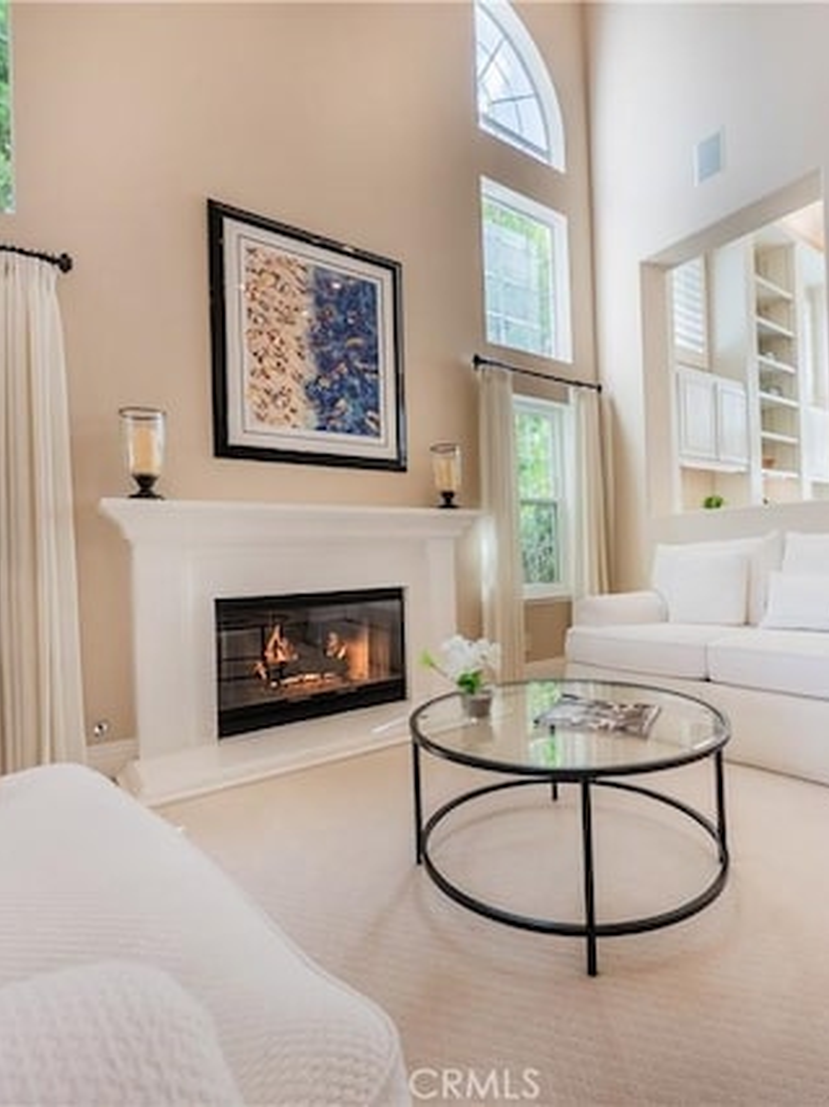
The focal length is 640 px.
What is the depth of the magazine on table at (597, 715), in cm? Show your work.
Edges: (539, 712), (656, 722)
Actual size ≈ 35.8 cm
Apparent size = √((656 − 539)² + (722 − 712)²) = 117 px
Depth = focal length × actual size / apparent size = 640 × 35.8 / 117 = 195.8 cm
